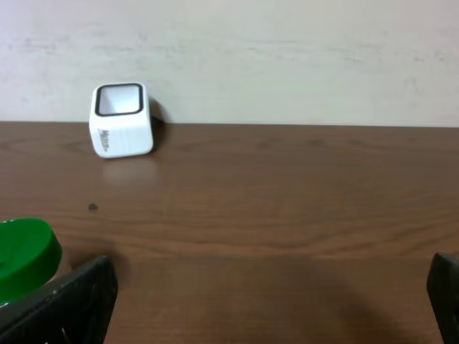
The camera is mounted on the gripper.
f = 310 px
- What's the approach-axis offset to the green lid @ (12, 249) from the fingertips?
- 0.095 m
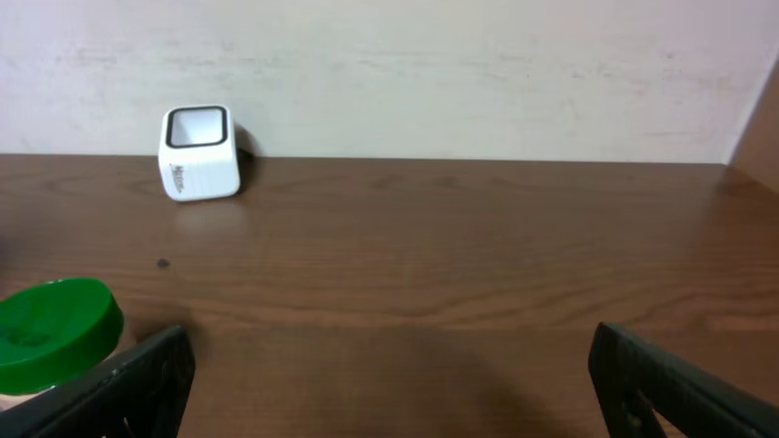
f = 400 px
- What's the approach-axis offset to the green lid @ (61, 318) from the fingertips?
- 0.095 m
